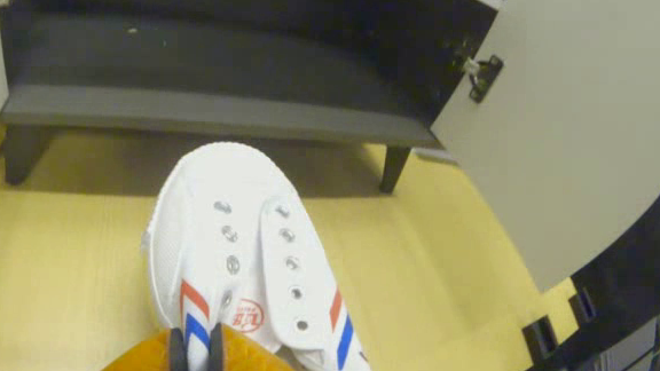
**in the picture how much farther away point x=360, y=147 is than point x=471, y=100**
17.1cm

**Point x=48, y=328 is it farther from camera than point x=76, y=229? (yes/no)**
No

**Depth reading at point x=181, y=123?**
23.0cm

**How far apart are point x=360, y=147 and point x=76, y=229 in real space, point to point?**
35.6cm

